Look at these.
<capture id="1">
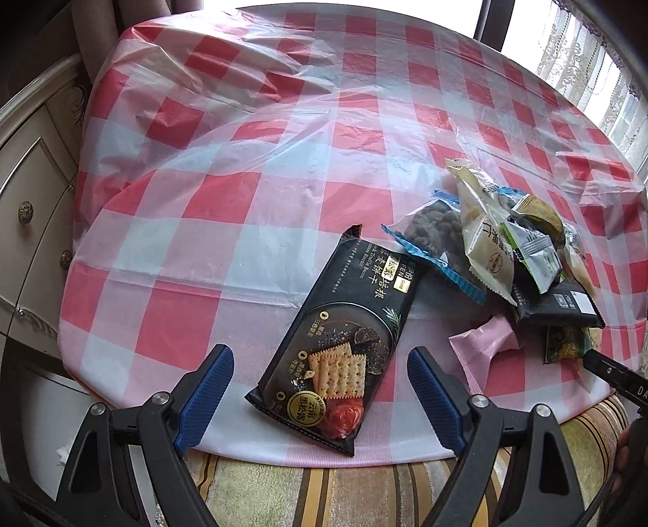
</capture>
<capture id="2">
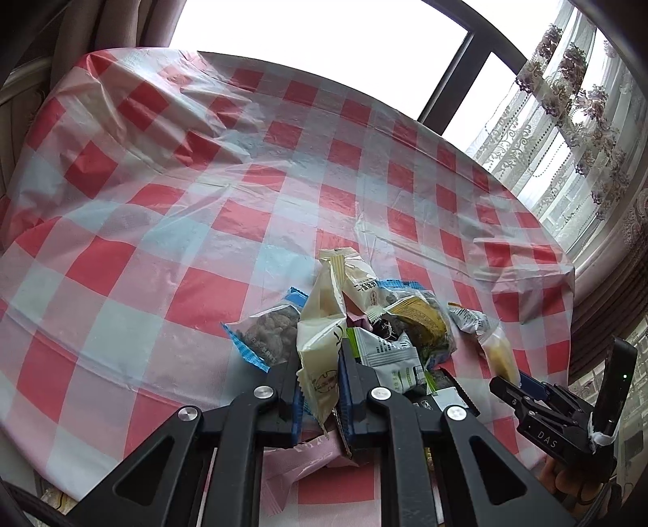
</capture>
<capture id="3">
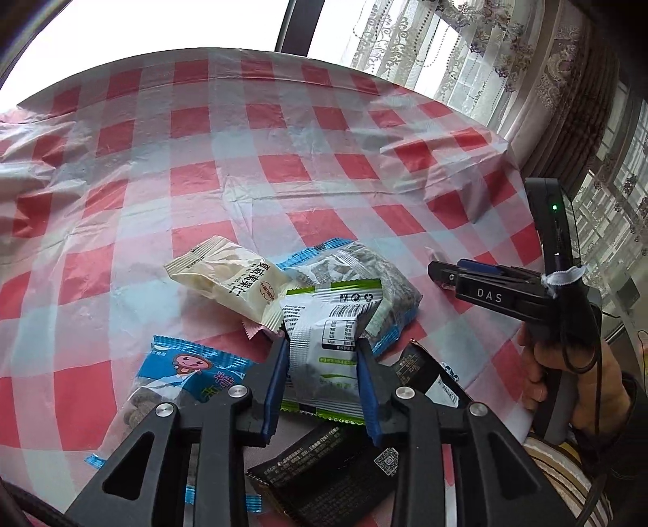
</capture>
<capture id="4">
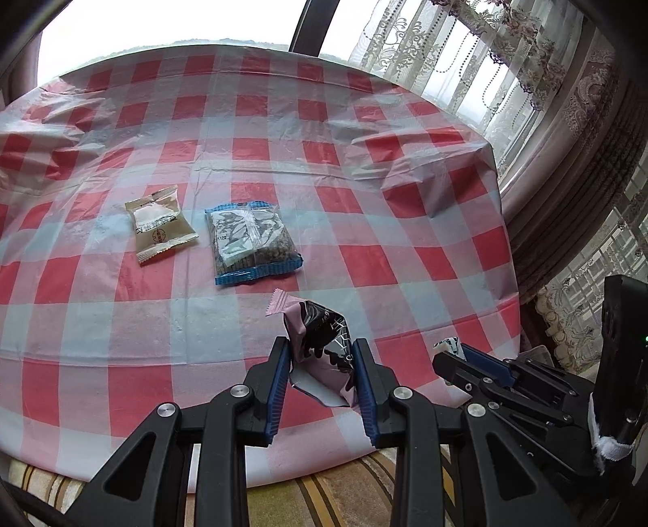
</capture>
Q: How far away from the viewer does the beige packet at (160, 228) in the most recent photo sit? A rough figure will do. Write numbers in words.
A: twenty centimetres
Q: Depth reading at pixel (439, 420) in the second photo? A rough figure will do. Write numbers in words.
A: seven centimetres
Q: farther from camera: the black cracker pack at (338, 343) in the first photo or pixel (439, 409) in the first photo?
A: the black cracker pack at (338, 343) in the first photo
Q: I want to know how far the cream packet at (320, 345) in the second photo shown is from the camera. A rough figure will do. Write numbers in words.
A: ten centimetres
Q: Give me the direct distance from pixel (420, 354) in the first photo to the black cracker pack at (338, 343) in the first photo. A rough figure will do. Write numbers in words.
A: four centimetres
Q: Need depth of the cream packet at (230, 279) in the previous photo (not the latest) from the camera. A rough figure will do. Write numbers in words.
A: fifteen centimetres
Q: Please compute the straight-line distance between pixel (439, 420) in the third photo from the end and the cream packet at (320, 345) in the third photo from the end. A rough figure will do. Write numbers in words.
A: six centimetres
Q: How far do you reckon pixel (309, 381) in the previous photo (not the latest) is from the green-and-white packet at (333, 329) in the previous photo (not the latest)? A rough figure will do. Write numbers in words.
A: three centimetres
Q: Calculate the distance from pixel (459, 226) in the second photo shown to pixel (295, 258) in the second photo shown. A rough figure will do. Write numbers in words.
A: thirty-six centimetres
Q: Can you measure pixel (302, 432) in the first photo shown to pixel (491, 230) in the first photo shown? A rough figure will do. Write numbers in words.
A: fifteen centimetres
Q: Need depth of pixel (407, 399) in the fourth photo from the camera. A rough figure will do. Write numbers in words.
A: seven centimetres
